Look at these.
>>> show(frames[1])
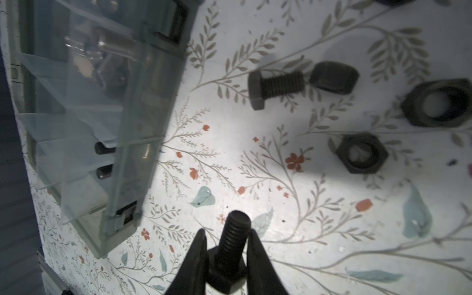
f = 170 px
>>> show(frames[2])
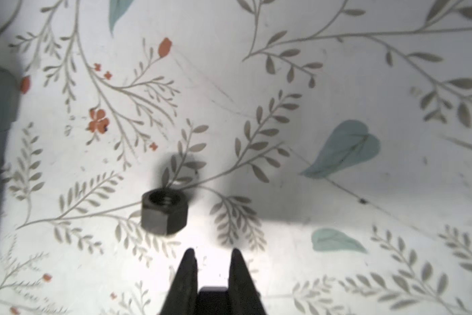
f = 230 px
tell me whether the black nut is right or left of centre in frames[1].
Right
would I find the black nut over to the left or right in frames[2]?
Left
